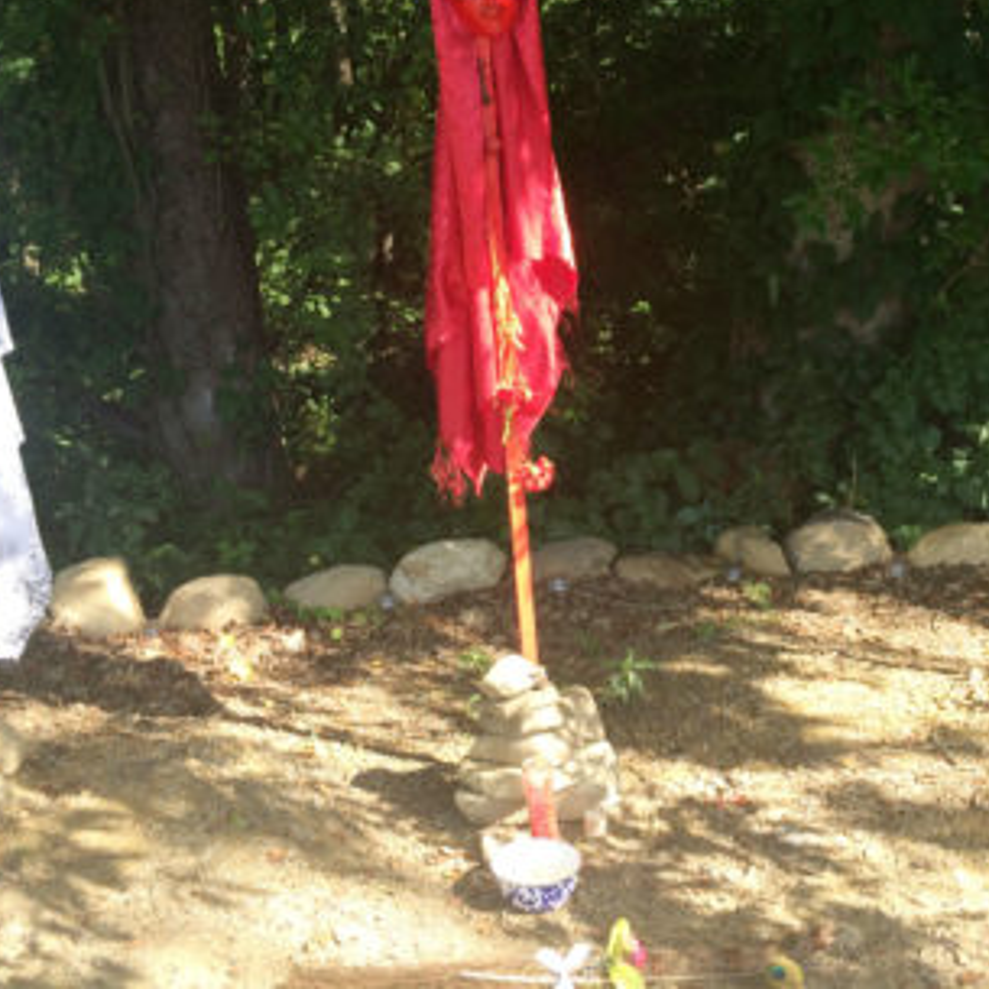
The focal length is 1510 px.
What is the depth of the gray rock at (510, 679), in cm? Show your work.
Edges: (479, 690), (543, 667)
True size ≈ 17.5 cm
Size in the image = √((543 − 479)² + (690 − 667)²) = 68 px
Distance = focal length × true size / size in the image = 1510 × 17.5 / 68 = 388.6 cm
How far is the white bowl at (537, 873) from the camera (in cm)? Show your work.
Edges: (485, 862), (582, 862)
True size ≈ 22.9 cm
Size in the image = 582 − 485 = 97 px
Distance = focal length × true size / size in the image = 1510 × 22.9 / 97 = 356.5 cm
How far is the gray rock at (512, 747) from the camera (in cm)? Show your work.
Edges: (466, 753), (570, 749)
True size ≈ 26.6 cm
Size in the image = √((570 − 466)² + (753 − 749)²) = 104 px
Distance = focal length × true size / size in the image = 1510 × 26.6 / 104 = 386.2 cm
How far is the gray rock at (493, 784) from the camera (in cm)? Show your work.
Edges: (456, 780), (522, 784)
True size ≈ 17.0 cm
Size in the image = √((522 − 456)² + (784 − 780)²) = 66 px
Distance = focal length × true size / size in the image = 1510 × 17.0 / 66 = 388.9 cm
